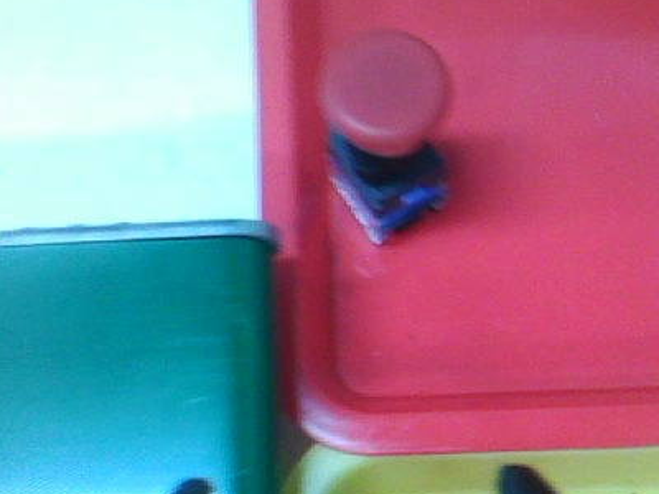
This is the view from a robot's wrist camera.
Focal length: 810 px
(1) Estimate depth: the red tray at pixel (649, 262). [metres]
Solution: The red tray at pixel (649, 262) sits about 0.301 metres away.
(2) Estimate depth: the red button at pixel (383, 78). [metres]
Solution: The red button at pixel (383, 78) sits about 0.238 metres away.
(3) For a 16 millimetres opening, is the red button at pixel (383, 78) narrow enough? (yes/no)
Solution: No
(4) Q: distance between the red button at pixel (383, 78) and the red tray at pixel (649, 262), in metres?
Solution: About 0.129 metres, straight-line.
